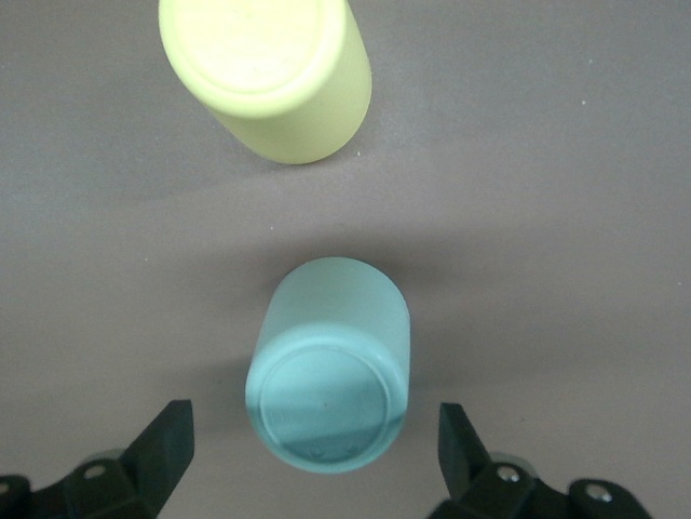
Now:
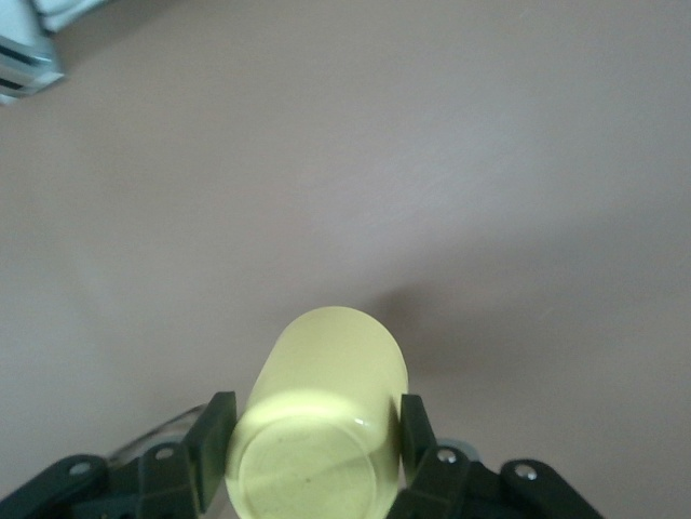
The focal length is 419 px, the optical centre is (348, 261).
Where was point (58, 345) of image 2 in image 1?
out of view
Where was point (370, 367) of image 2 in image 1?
moved
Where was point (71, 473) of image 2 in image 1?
on the gripper
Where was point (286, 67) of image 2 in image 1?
out of view
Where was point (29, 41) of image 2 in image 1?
out of view
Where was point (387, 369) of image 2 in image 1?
moved
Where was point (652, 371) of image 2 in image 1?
[504, 275]
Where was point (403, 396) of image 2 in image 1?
on the gripper
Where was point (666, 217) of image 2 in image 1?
[581, 22]
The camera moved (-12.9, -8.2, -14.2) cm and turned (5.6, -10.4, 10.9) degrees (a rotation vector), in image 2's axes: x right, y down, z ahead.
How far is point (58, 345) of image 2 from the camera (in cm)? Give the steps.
Match in image 1: out of view, so can't triangulate
Estimated depth ≈ 43.6 cm
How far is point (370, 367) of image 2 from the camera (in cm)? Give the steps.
Match in image 1: it moved, so can't triangulate
Estimated depth ≈ 15.8 cm
